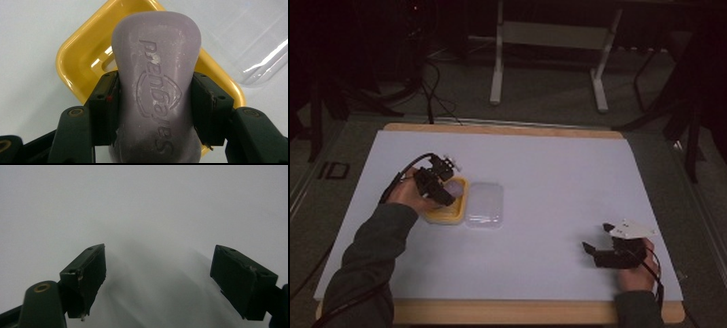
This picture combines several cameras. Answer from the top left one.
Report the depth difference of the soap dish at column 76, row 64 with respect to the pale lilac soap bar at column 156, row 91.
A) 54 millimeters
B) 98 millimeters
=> A
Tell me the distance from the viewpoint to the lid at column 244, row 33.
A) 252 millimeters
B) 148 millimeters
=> B
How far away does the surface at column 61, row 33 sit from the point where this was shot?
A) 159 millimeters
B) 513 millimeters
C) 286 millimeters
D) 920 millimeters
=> A
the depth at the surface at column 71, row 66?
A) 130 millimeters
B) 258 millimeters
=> A
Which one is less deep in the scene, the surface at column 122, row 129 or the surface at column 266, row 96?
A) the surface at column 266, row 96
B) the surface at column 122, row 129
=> B
